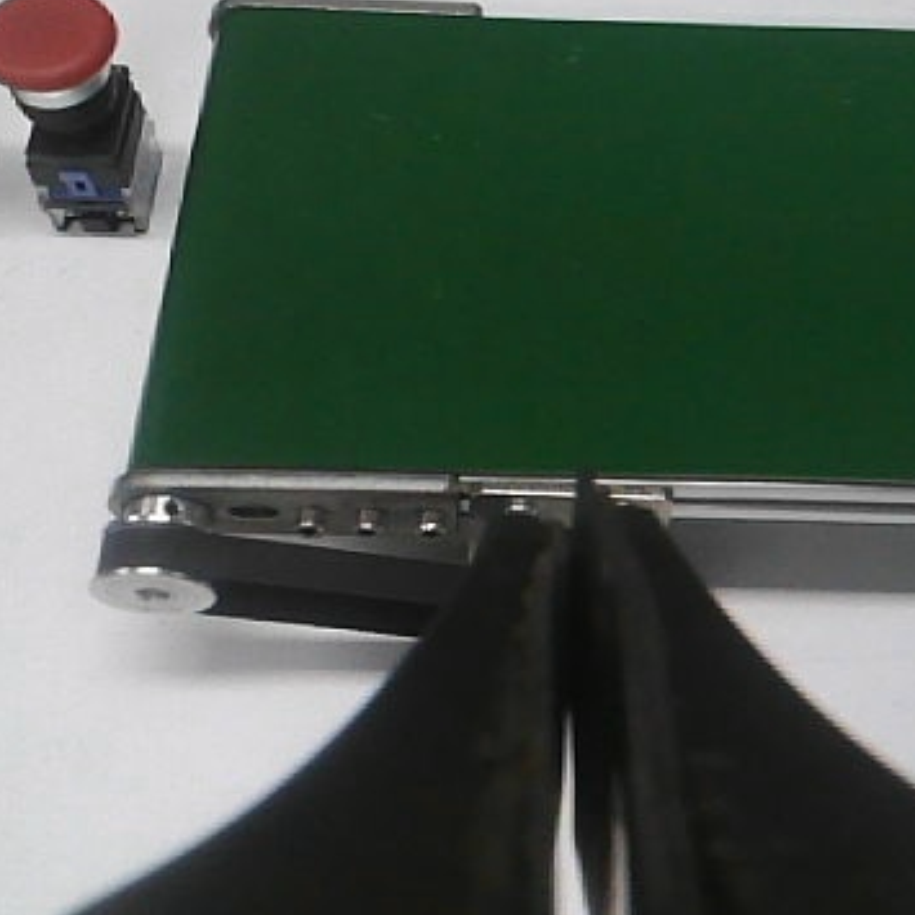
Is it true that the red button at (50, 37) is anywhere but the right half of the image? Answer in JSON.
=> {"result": "yes"}
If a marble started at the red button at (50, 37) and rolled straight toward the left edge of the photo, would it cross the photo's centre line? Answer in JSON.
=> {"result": "no"}
